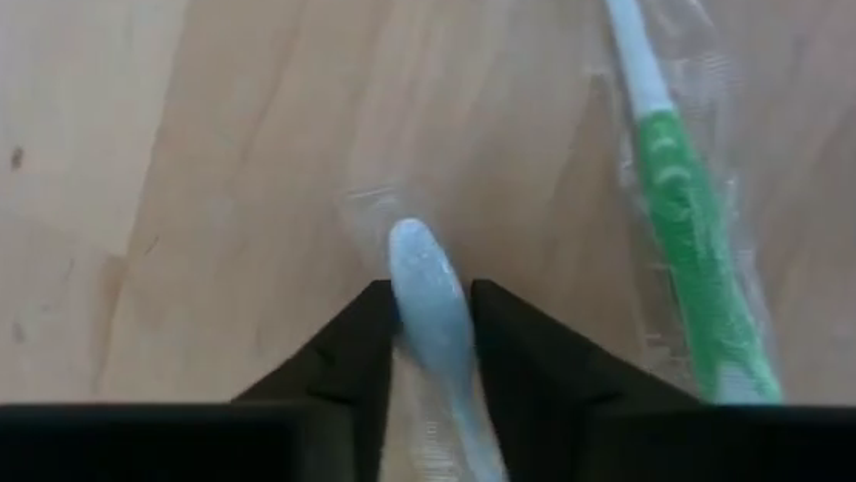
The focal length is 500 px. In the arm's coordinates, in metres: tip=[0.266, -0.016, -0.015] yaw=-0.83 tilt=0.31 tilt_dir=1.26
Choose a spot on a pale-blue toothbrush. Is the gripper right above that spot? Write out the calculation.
Pale-blue toothbrush: at (428, 290)
Going straight down, the gripper lands at: (428, 296)
Gap right in the picture ≈ 0.000 m
Gap up in the picture ≈ 0.005 m
Picture right, in the arm's axes = (cos(yaw), sin(yaw)) = (cos(-0.83), sin(-0.83)) = (0.675, -0.738)
Picture up, in the arm's axes = (-sin(yaw), cos(yaw)) = (0.738, 0.675)
Move = gap right × picture right + gap up × picture up = 0.000 × (0.675, -0.738) + 0.005 × (0.738, 0.675) = (0.004, 0.003) m
Goal = tip + move = (0.266, -0.016) + (0.004, 0.003) = (0.270, -0.013) m
Distance to move = √(0.004² + 0.003²) = 0.005 m
Lined up (within 0.02 m)? 0.005 < 0.02, so yes
